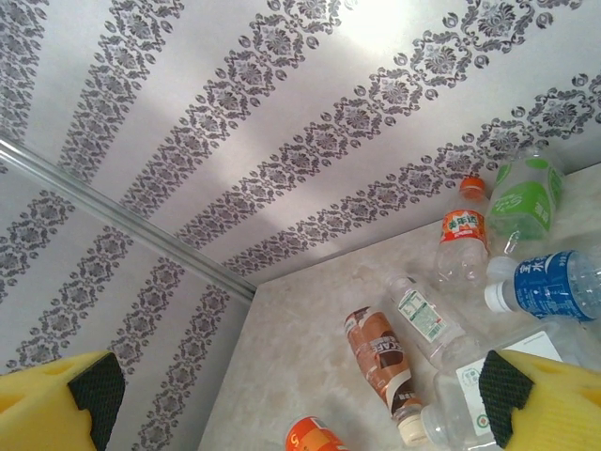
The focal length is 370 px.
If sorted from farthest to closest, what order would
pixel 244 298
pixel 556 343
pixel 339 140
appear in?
pixel 244 298, pixel 339 140, pixel 556 343

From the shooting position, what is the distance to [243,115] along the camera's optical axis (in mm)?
519

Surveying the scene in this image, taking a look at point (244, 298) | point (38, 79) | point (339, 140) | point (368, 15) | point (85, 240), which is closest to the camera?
point (368, 15)

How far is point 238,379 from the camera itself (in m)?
0.753

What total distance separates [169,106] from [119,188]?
294mm

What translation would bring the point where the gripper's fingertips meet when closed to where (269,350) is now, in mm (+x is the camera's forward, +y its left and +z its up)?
(624, 60, -201)

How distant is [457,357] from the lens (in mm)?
356

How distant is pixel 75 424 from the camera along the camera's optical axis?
0.076 m

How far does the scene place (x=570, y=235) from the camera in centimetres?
38.8

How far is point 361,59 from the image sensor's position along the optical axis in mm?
410

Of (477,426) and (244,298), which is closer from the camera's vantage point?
(477,426)

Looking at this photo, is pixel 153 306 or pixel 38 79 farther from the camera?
pixel 153 306

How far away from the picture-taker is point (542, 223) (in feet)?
1.268

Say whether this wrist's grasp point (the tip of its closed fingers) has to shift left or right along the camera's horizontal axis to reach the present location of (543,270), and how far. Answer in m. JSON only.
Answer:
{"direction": "right", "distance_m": 0.216}

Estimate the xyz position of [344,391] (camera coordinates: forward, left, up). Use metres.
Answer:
(0.513, -0.060, -0.225)

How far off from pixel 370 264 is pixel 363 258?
26 millimetres

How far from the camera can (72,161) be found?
72.5 centimetres

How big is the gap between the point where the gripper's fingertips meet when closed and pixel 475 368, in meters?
0.303

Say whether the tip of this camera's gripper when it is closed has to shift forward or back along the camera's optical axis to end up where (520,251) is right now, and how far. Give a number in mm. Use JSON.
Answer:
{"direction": "forward", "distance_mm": 293}

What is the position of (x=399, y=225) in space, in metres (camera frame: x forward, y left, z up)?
(0.612, -0.164, 0.007)

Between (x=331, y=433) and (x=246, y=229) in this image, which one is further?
(x=246, y=229)

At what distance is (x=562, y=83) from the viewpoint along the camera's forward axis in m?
0.372

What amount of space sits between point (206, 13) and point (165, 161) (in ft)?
0.960

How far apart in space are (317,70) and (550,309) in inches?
13.57

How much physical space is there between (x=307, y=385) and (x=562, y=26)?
54.5 centimetres

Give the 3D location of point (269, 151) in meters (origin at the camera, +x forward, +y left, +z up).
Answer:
(0.563, 0.048, 0.118)

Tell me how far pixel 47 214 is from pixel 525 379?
86.6 centimetres
